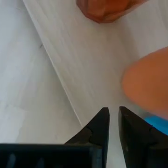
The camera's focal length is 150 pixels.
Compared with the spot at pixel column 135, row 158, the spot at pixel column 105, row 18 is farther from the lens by 114 mm.
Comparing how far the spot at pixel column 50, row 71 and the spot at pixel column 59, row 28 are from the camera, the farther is the spot at pixel column 50, row 71.
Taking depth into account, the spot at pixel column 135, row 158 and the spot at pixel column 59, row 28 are 158 mm apart.
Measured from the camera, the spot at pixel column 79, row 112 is 188 mm away.
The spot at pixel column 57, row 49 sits 178 mm from the camera.
